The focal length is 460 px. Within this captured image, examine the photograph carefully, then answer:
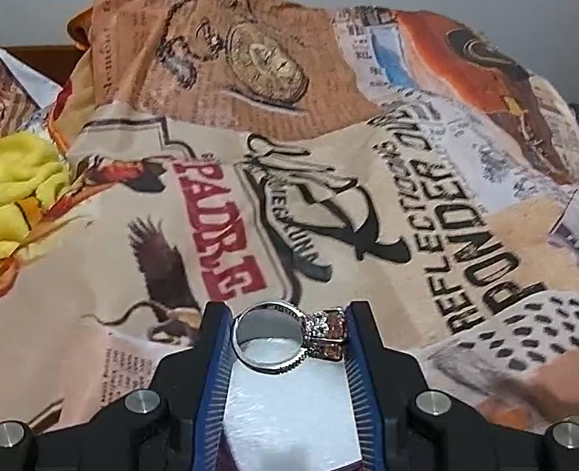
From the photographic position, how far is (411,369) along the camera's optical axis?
9.3cm

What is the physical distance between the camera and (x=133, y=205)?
0.934ft

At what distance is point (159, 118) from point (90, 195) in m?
0.22

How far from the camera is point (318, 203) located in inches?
13.12

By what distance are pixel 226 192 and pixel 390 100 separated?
376 mm

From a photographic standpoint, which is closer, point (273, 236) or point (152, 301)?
point (152, 301)

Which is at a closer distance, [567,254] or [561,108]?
[567,254]

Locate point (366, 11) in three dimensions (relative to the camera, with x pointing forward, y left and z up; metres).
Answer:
(0.808, -0.152, 0.436)

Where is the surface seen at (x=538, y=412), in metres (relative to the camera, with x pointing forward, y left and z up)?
(0.195, -0.126, -0.093)

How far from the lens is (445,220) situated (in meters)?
0.35

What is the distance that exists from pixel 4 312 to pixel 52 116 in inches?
17.03

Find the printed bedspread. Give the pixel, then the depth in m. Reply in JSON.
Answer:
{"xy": [437, 184], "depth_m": 0.385}

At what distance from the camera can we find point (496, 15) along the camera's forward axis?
4.694ft

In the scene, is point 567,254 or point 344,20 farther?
point 344,20

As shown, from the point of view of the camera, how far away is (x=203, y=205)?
1.016 ft

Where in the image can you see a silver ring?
(270, 337)

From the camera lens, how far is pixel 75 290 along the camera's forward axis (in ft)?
0.77

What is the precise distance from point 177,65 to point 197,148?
4.41 inches

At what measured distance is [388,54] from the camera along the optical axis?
2.410ft
